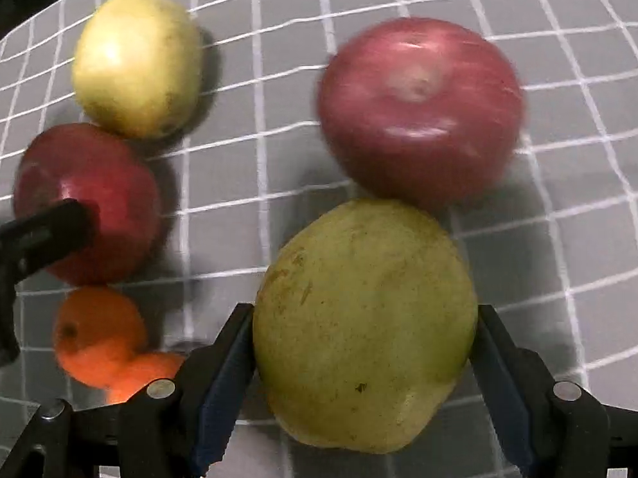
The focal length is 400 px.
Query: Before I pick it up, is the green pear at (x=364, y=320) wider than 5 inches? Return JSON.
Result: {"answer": false}
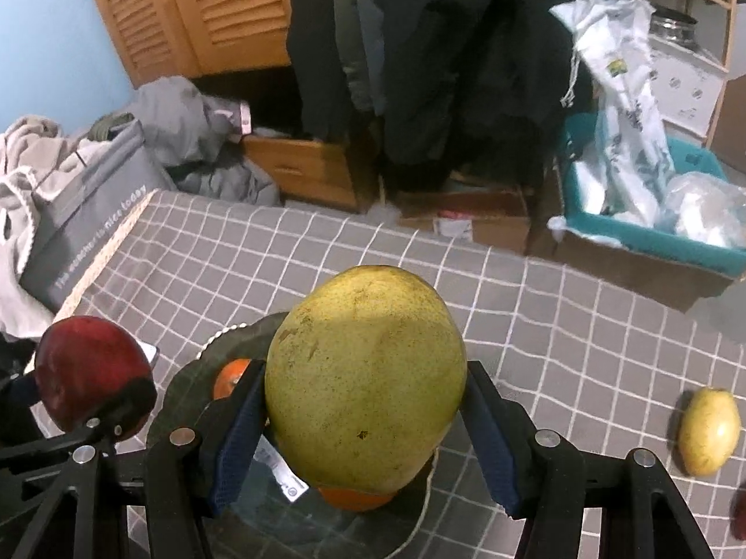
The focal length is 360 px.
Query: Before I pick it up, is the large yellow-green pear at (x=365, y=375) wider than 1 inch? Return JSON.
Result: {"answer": true}
